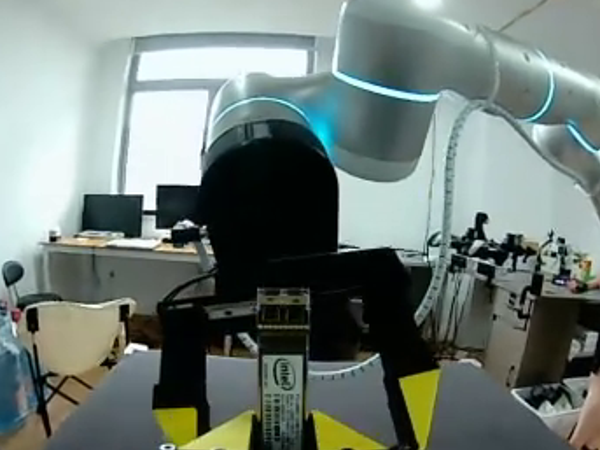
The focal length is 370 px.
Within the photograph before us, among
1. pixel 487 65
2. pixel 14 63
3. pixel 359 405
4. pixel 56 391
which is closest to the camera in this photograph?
pixel 487 65

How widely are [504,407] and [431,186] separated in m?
2.746

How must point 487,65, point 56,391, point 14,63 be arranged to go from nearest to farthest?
point 487,65 < point 56,391 < point 14,63

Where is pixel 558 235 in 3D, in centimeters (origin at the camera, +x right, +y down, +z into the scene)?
(230.1, 0.7, 269.0)

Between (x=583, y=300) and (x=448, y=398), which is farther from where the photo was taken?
(x=583, y=300)

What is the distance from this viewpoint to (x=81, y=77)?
2.643 meters

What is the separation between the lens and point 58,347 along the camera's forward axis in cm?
111.3

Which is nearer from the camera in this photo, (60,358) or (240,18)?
(60,358)

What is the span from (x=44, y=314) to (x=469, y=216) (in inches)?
120.16

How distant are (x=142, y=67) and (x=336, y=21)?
5.950ft

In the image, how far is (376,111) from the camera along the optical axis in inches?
11.52

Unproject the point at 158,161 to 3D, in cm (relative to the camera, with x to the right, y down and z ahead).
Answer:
(-125.8, -59.4, 311.3)

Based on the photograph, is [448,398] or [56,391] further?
[56,391]

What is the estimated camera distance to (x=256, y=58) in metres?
3.048

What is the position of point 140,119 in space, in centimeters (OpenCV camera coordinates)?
(-144.4, -101.1, 309.3)

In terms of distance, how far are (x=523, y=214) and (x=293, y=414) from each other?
11.255ft

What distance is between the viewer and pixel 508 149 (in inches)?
114.43

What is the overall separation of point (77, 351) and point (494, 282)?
2131 mm

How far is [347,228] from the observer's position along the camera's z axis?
300.9 cm

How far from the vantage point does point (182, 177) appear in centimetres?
312.2

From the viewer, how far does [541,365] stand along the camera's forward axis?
1597 mm

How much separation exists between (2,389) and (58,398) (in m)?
0.419

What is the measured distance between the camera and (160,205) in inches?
110.58
